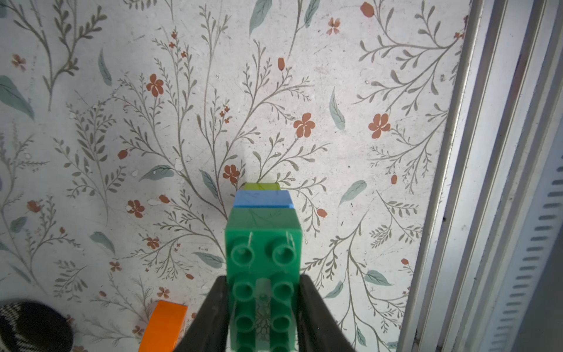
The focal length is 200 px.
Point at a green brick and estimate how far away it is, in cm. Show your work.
Location: (262, 231)
Endpoints: (227, 279), (298, 279)
Apparent size = 298 − 227 = 71 px
Actual size ≈ 2.8 cm
Distance = focal length × actual size ÷ apparent size = 200 × 2.8 ÷ 71 = 7.9 cm
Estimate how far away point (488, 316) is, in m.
0.22
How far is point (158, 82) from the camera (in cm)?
14.9
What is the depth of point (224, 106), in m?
0.15
